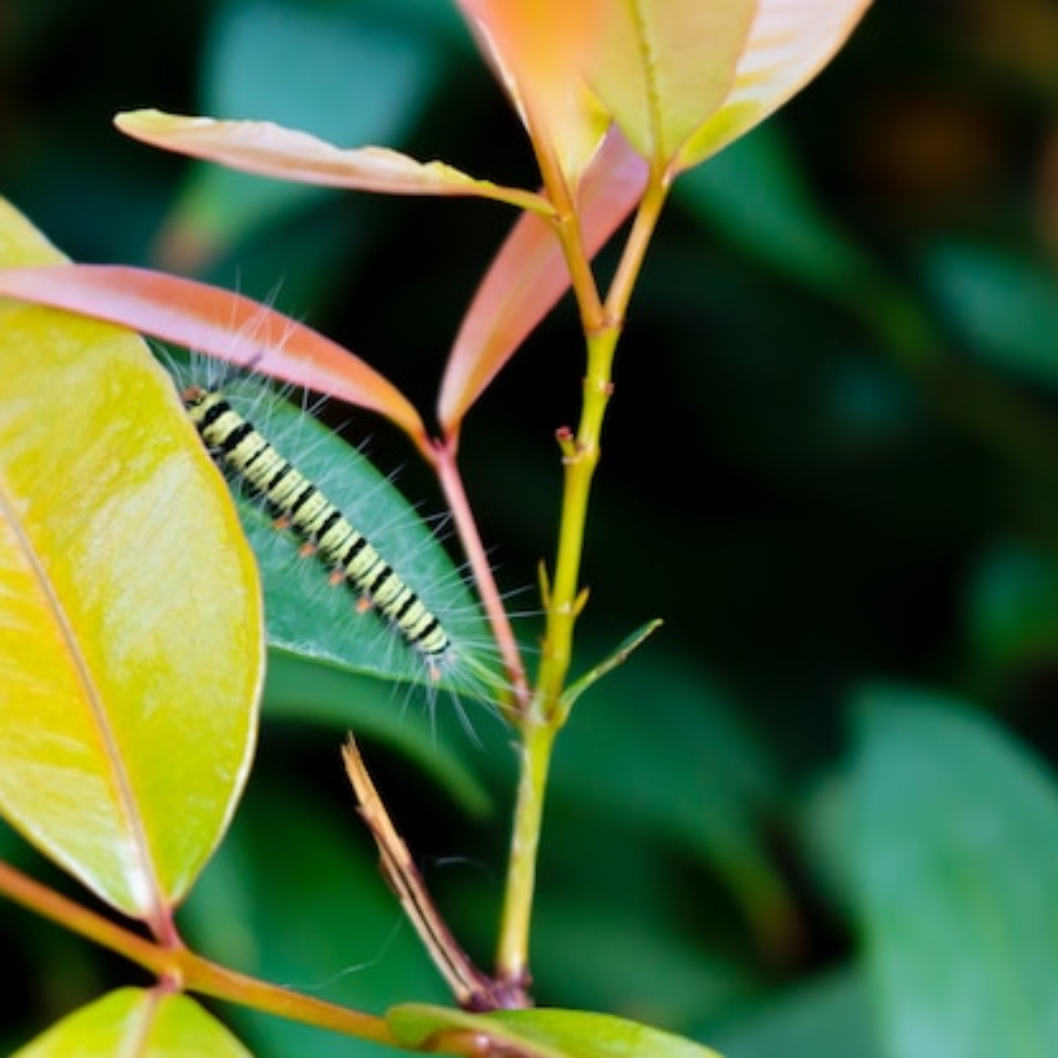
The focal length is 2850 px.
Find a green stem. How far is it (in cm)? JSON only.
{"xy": [564, 567], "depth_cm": 20.1}
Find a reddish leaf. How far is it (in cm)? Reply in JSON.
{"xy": [313, 156], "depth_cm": 19.3}
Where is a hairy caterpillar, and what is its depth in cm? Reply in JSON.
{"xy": [341, 539], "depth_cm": 24.1}
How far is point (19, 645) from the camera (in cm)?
19.8
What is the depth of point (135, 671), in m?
0.199
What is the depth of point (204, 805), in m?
0.199
